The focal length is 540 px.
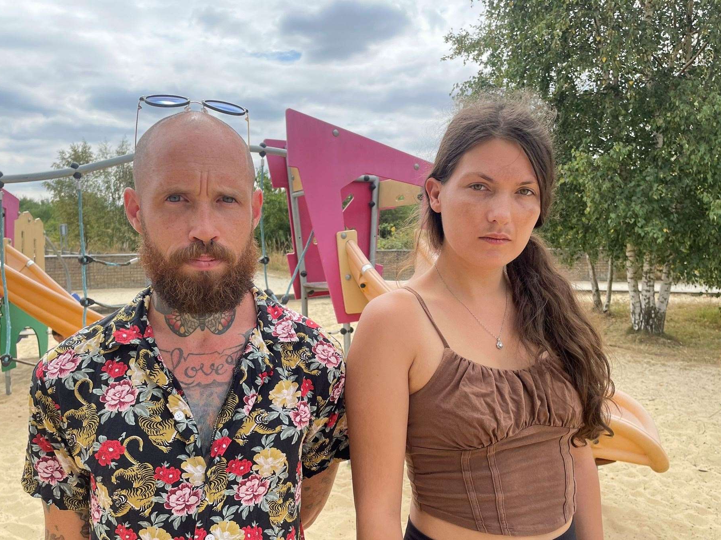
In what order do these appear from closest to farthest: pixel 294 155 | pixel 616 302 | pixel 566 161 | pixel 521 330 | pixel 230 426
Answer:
pixel 230 426 < pixel 521 330 < pixel 294 155 < pixel 566 161 < pixel 616 302

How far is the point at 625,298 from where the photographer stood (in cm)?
1401

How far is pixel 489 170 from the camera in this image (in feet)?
4.00

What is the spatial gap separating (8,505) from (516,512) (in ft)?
12.2

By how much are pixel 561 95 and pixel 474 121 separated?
295 inches

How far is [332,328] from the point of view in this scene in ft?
30.7

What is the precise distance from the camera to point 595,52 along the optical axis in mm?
7420

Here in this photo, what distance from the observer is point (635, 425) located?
2.38m

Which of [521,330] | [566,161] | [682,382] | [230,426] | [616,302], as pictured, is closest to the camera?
[230,426]

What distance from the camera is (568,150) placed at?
315 inches

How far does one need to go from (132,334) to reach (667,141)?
25.1 feet

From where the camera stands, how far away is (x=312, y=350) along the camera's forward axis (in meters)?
1.14

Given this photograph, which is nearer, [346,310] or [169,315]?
[169,315]

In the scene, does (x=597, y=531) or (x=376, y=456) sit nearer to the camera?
(x=376, y=456)

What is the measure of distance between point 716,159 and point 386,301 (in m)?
6.96

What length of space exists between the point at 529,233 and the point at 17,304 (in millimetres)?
4021

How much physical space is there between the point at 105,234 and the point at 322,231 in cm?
2064

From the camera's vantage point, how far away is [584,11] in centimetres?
714

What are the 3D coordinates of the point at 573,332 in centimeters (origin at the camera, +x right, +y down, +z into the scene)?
(55, 16, 140)

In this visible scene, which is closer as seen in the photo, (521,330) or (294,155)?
(521,330)

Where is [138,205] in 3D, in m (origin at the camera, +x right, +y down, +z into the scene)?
(-0.46, -0.13, 1.12)

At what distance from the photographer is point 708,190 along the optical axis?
682 cm

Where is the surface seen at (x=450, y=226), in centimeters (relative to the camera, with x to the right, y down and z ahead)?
(21, -10, 124)
